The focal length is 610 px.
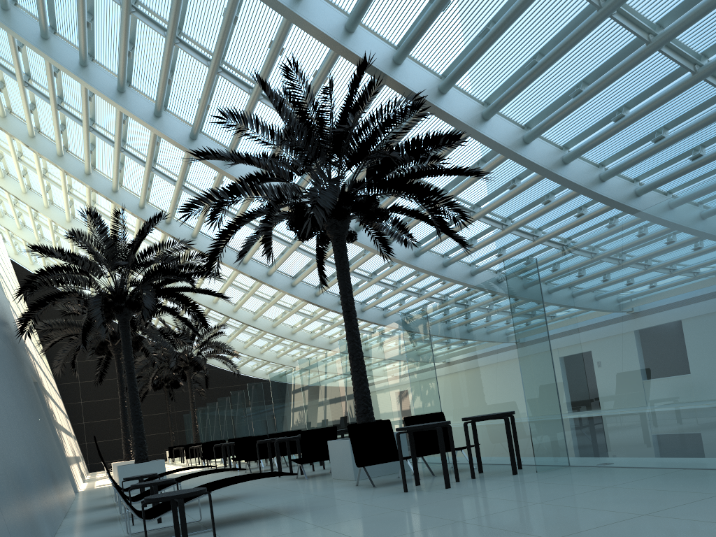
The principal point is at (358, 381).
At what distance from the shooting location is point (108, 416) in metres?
36.8

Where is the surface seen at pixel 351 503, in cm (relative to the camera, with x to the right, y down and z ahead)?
(-8, 140, 704)

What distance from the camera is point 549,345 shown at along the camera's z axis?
7655 millimetres

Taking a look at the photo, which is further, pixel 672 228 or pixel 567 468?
pixel 567 468

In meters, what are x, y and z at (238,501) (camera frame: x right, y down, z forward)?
(-1.74, 1.74, 8.88)

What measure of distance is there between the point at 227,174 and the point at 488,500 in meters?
12.6

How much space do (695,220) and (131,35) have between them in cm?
1259

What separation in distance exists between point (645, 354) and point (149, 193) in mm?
18013

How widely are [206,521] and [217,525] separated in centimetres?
55

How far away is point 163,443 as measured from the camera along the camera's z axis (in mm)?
37881

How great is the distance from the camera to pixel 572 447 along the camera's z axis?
24.6 feet

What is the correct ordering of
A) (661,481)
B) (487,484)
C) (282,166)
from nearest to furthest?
(661,481) → (487,484) → (282,166)

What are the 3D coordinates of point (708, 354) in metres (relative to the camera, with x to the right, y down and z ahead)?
(3.29, -0.26, 5.72)

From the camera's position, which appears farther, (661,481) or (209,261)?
(209,261)

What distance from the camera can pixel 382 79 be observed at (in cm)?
1065

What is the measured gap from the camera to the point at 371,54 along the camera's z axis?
10450 millimetres

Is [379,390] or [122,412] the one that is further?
[122,412]

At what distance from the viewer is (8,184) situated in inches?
968

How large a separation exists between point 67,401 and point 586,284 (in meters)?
35.2

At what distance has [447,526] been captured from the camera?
15.9 feet

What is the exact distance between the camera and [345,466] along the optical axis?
976cm

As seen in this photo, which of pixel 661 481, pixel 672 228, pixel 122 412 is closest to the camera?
pixel 661 481

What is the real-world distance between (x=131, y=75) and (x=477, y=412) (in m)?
11.9
